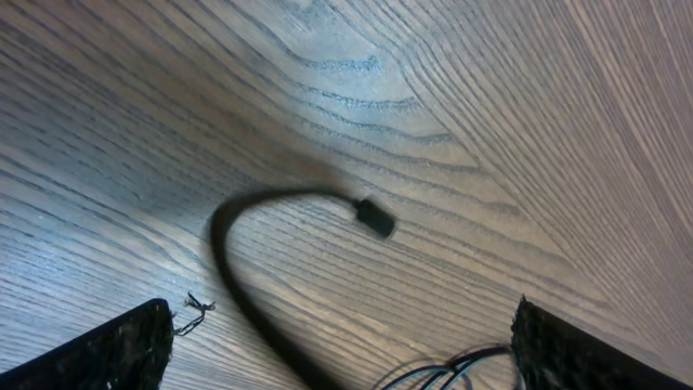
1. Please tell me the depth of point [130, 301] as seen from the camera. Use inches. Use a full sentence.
Point [130, 301] lies at roughly 6.9 inches from the camera.
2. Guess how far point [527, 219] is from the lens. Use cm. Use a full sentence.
From the viewpoint of this photo, point [527, 219] is 24.2 centimeters away.
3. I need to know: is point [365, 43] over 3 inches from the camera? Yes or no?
yes
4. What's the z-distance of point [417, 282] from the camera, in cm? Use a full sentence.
From the viewpoint of this photo, point [417, 282] is 23.3 centimeters away.
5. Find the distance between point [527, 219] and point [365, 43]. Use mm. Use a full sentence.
The Euclidean distance from point [527, 219] to point [365, 43] measures 166 millimeters.
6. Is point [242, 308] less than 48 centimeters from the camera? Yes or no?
yes
